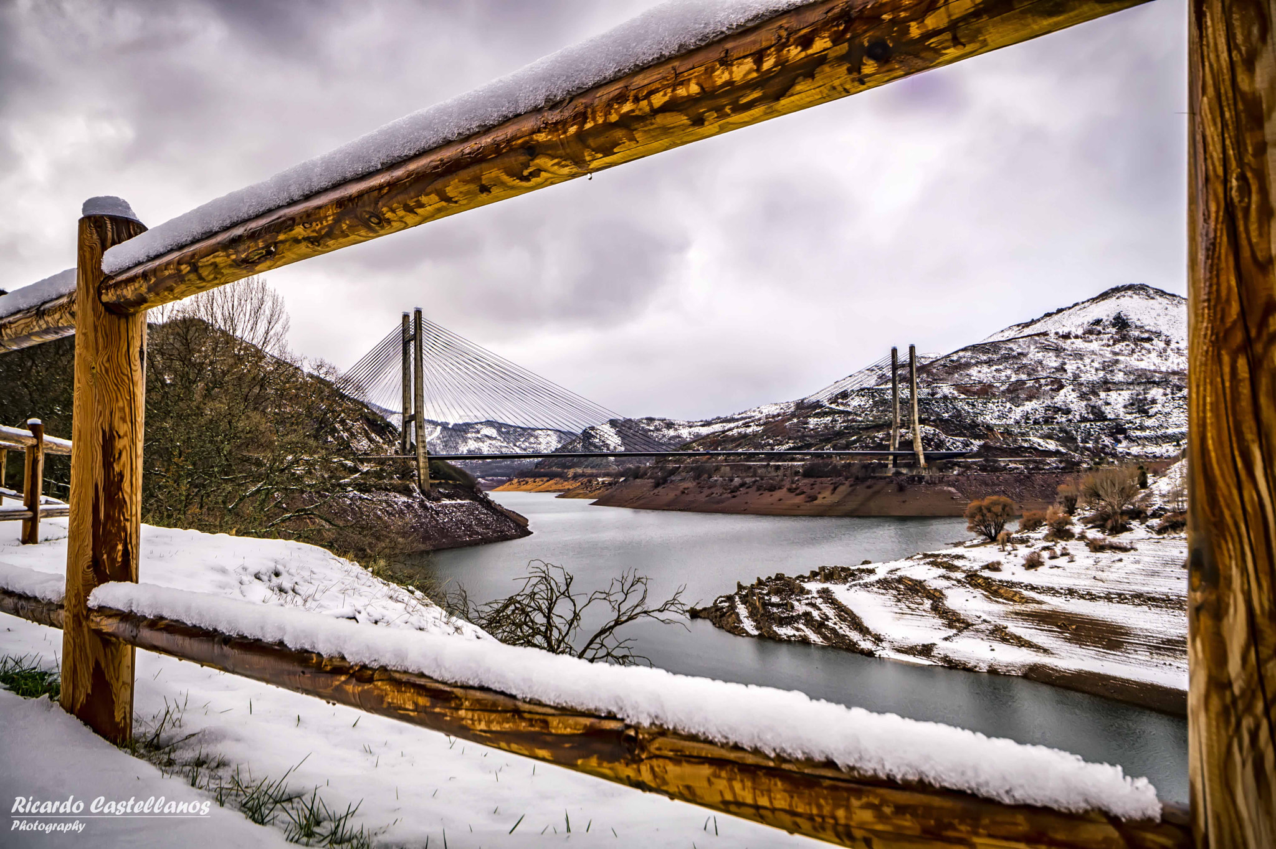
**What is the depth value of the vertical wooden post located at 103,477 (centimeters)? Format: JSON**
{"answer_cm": 131.5}

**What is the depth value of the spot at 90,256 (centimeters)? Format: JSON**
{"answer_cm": 134.9}

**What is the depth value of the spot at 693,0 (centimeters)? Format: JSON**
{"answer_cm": 96.3}

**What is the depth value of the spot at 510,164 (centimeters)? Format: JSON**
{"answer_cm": 104.1}

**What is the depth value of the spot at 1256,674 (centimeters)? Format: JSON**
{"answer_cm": 77.9}

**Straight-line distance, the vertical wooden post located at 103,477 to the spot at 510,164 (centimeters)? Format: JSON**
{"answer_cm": 105.6}

